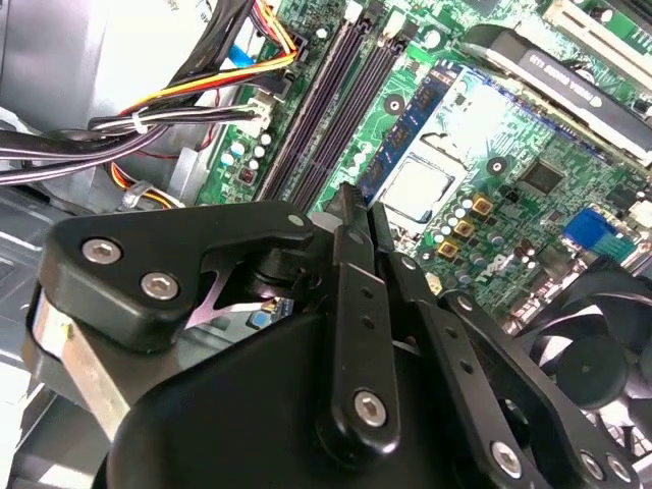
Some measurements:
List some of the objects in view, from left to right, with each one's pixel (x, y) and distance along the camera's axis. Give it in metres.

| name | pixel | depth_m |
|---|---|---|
| black cable bundle | [74, 151] | 0.181 |
| black cable bundle | [192, 115] | 0.191 |
| green motherboard | [526, 176] | 0.250 |
| black computer fan | [595, 339] | 0.200 |

